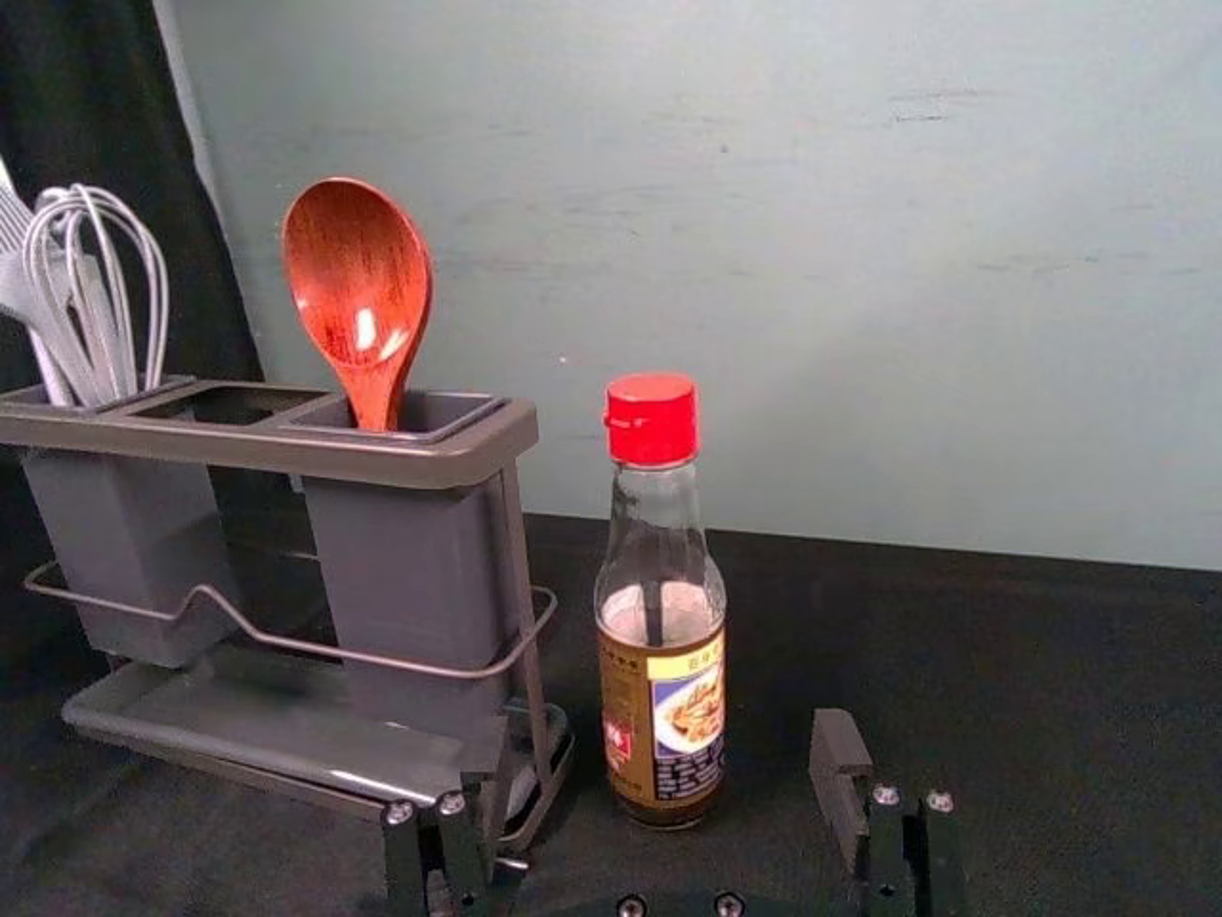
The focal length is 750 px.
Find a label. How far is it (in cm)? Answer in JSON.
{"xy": [663, 692], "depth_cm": 26.2}
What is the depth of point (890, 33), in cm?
63.4
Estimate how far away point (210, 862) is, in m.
0.28
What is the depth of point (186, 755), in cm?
32.5
